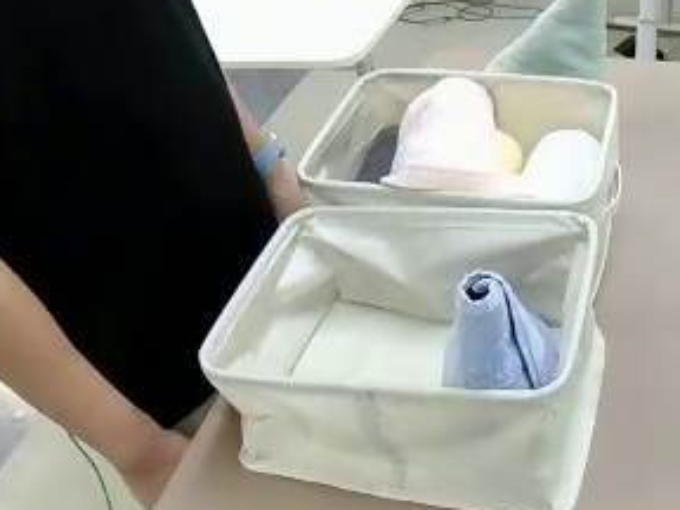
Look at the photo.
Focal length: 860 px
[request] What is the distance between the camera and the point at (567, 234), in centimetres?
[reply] 68.9 cm
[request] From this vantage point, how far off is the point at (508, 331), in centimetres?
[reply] 55.4 cm
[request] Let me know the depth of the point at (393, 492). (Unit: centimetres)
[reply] 64.6 cm
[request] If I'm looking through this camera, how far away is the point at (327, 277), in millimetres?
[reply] 800 mm
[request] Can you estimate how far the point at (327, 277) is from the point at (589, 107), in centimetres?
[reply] 32.9 cm
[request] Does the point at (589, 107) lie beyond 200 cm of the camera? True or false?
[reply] false
